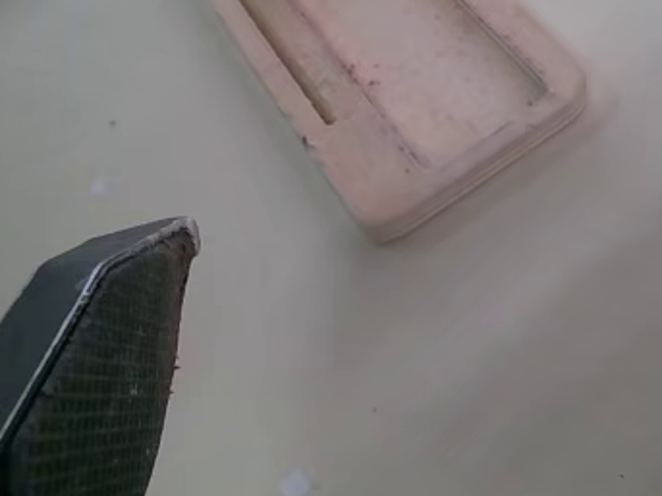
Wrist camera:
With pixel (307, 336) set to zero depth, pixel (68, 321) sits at -3.7 inches.
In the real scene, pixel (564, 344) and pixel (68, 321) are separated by 3.9 inches, point to point.
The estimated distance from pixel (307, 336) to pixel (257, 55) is 3.3 inches.
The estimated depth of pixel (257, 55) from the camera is 8.1 inches.
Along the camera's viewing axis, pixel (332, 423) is 6.0 inches out.
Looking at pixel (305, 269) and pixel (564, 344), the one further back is pixel (305, 269).
